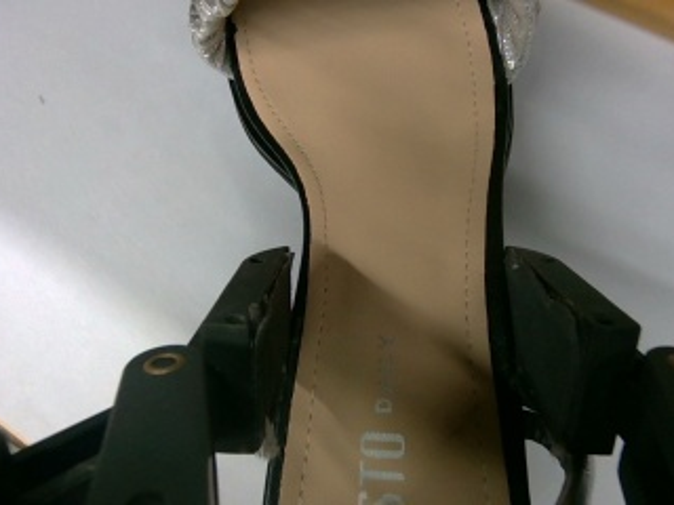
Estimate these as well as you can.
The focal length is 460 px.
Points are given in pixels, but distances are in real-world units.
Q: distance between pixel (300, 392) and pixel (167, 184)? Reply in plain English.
Straight line: 12.1 centimetres.

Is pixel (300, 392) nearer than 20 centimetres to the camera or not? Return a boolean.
true

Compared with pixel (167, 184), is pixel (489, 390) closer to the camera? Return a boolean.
true

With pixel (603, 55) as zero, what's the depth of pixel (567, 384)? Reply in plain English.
Just about -8.4 centimetres.

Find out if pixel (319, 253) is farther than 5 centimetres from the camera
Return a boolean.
true

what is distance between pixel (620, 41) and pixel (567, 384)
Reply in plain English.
It comes to 14.1 centimetres.

